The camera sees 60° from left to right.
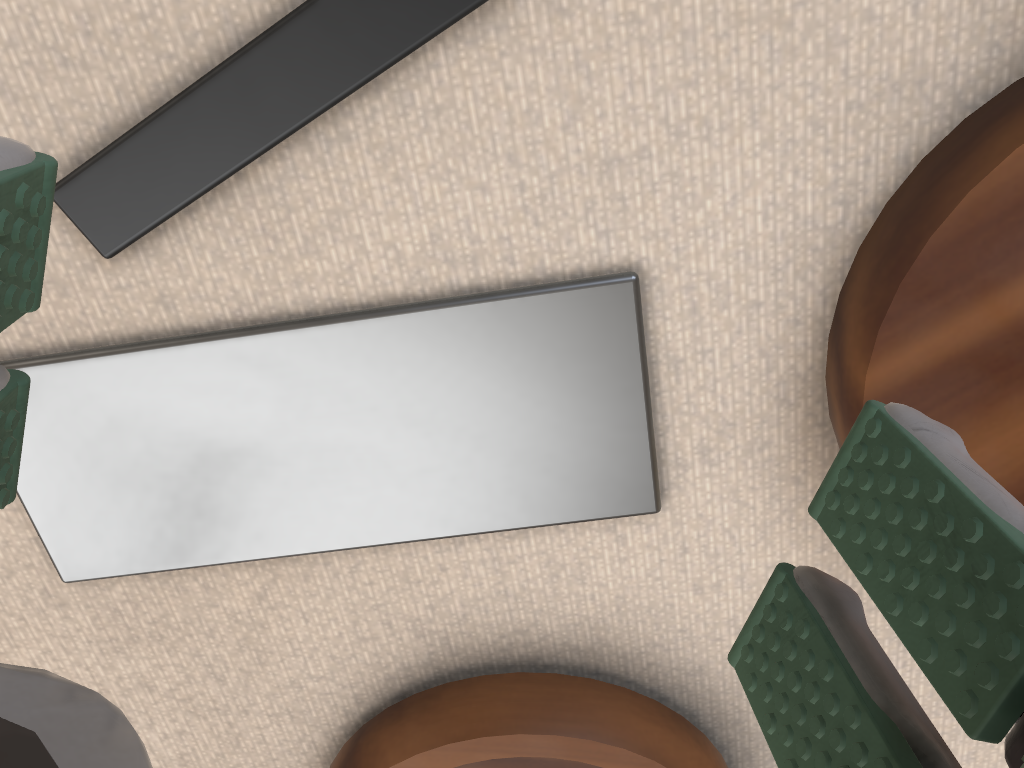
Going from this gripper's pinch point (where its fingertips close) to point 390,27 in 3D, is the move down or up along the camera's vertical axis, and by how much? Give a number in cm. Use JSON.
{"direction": "up", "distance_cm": 10.1}

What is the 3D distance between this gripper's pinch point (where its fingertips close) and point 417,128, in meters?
0.147

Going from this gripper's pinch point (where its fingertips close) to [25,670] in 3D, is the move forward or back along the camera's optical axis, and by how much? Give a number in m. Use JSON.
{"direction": "back", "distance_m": 0.088}

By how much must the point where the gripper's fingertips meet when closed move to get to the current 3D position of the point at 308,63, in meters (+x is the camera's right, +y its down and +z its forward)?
(-0.044, -0.093, 0.106)

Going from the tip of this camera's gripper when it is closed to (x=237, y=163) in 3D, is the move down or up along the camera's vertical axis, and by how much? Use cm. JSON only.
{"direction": "up", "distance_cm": 7.0}

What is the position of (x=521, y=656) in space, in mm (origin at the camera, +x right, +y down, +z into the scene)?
(4, 106, 346)

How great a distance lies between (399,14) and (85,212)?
0.107m

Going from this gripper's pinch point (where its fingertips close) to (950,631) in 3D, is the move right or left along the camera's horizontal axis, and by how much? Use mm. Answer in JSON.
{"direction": "right", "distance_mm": 60}

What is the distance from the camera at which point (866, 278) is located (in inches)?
10.09

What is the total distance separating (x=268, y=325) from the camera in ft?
0.905

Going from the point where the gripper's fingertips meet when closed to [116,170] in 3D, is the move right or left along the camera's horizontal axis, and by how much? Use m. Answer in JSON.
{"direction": "left", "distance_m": 0.101}

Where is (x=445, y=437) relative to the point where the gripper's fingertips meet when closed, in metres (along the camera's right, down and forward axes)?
(-0.012, 0.009, 0.164)

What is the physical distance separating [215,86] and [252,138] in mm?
16

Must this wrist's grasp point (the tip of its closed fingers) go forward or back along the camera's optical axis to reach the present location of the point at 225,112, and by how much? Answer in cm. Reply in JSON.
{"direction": "forward", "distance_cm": 11.2}

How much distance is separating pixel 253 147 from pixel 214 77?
20 mm

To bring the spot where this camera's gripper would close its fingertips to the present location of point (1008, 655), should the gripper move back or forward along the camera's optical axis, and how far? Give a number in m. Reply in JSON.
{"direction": "back", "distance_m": 0.035}

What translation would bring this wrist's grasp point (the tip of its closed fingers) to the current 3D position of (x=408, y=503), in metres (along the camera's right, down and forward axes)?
(-0.026, 0.032, 0.177)

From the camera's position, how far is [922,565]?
0.110 meters

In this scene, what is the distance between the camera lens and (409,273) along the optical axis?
271 millimetres

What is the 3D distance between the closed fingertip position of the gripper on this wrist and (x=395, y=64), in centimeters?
14.4
